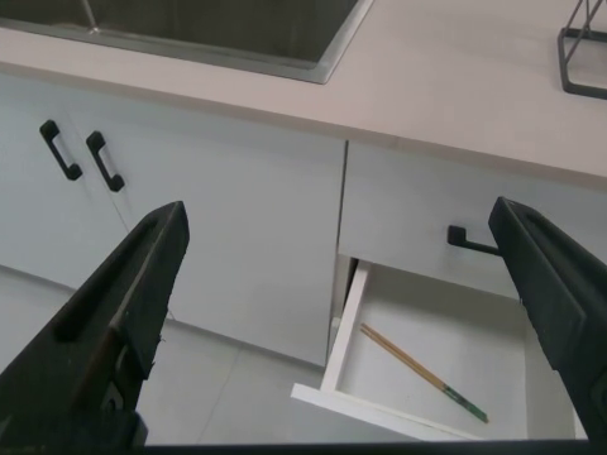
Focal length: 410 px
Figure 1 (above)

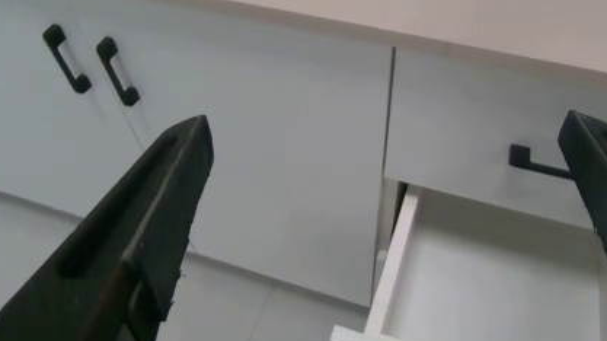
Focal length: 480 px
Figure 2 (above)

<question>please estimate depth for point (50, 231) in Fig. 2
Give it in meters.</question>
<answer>1.214</answer>
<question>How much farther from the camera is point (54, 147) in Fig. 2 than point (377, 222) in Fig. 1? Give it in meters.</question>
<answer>0.342</answer>
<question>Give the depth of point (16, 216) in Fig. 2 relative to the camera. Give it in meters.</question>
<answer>1.244</answer>
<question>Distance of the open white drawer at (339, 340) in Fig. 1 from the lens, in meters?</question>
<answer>0.559</answer>
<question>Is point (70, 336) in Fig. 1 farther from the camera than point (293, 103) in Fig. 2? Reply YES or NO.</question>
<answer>NO</answer>
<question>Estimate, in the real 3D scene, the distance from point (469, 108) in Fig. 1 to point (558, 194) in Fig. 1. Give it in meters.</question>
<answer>0.127</answer>
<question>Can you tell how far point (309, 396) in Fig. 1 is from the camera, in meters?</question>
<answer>0.483</answer>
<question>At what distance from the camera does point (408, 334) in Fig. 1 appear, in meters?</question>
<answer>0.715</answer>
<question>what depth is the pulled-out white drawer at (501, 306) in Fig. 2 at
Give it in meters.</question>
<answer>0.671</answer>
